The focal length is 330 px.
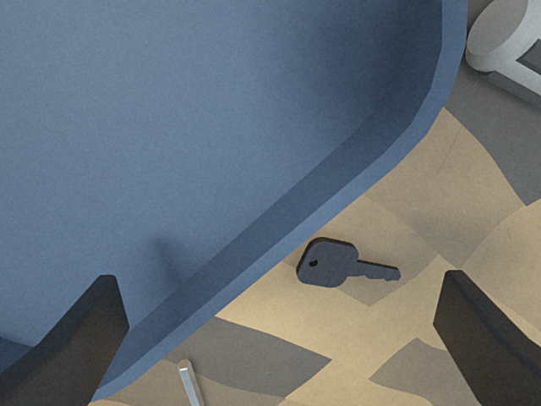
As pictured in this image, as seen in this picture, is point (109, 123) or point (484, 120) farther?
point (484, 120)

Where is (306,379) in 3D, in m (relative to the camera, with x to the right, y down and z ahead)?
(0.021, 0.102, 0.190)

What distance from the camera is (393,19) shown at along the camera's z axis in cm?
9.8

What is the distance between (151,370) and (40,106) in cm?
13.1

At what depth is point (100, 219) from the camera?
11.6 cm

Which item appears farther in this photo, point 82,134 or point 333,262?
point 333,262

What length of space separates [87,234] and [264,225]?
2.50 inches

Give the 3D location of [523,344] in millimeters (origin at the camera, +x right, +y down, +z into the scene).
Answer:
(54, 30, 71)

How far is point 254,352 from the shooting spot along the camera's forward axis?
170mm

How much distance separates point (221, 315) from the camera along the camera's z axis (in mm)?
153

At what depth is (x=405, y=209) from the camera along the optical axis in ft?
0.456

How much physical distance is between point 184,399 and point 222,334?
0.180 feet

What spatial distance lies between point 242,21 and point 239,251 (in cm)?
7.4

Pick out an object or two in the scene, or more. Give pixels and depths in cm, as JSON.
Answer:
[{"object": "key", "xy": [338, 264], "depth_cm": 14.4}]

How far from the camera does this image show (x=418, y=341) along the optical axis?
0.618 feet

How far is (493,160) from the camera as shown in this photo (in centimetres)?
13.4

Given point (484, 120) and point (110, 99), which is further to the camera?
point (484, 120)

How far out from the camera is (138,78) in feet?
0.313
